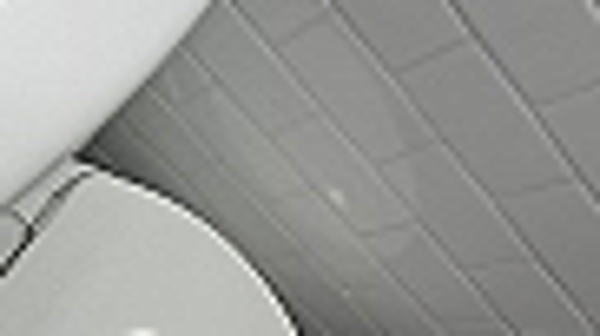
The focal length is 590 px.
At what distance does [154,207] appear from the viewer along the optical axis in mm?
583

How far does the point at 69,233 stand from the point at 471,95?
36.2cm

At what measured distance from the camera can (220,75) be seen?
0.560 m

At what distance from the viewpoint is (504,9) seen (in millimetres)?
438

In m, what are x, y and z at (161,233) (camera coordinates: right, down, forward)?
(-0.138, 0.066, 0.580)

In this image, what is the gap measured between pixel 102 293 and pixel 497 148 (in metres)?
0.362

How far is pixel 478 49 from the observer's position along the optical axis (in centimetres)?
46.3

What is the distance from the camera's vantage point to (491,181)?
20.96 inches

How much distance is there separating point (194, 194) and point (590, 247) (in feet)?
1.326

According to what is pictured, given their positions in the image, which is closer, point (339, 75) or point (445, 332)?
point (339, 75)

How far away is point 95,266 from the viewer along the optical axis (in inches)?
20.44

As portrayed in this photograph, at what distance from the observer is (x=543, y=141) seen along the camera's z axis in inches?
19.42

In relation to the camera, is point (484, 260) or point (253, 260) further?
point (253, 260)

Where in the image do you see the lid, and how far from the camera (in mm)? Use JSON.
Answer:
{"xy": [187, 286], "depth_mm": 583}

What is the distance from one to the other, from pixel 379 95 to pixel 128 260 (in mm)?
273

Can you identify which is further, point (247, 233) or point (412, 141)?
point (247, 233)

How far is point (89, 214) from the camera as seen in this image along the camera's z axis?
52.9cm

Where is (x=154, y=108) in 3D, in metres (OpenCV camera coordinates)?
(-0.156, -0.064, 0.620)
